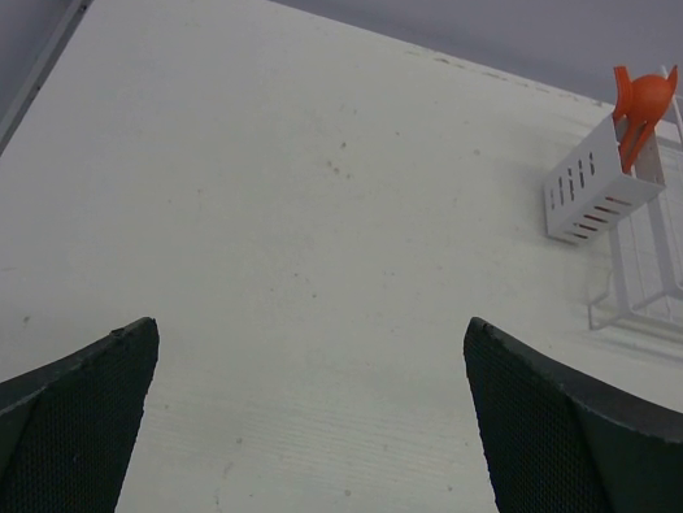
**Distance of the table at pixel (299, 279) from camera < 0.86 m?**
yes

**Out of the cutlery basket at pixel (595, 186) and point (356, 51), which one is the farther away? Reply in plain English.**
Point (356, 51), it's more distant.

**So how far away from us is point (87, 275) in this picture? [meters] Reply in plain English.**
The depth is 0.417 m.

